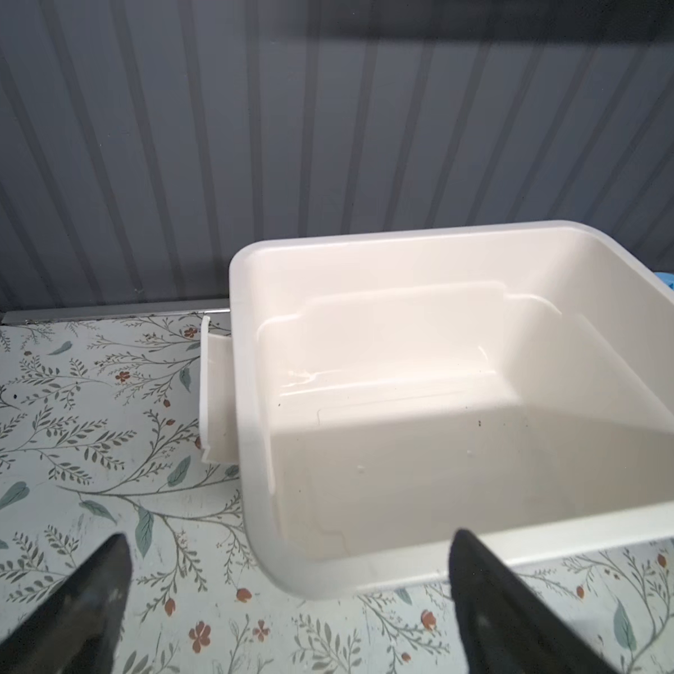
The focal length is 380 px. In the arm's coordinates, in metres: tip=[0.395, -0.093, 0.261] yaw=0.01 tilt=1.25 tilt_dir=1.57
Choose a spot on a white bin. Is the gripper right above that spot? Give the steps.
White bin: at (484, 380)
Going straight down, the gripper lands: below the picture
Gap right in the picture ≈ 0.232 m
Gap up in the picture ≈ 0.240 m
Picture right, in the arm's axes = (cos(yaw), sin(yaw)) = (cos(0.01), sin(0.01)) = (1.000, 0.010)
Picture up, in the arm's axes = (-sin(yaw), cos(yaw)) = (-0.010, 1.000)
Move = gap right × picture right + gap up × picture up = 0.232 × (1.000, 0.010) + 0.240 × (-0.010, 1.000) = (0.230, 0.242) m
Goal = tip + move = (0.395, -0.093) + (0.230, 0.242) = (0.625, 0.149) m
Distance to move = √(0.230² + 0.242²) = 0.334 m
Lined up (within 0.02 m)? 0.334 ≥ 0.02, so no
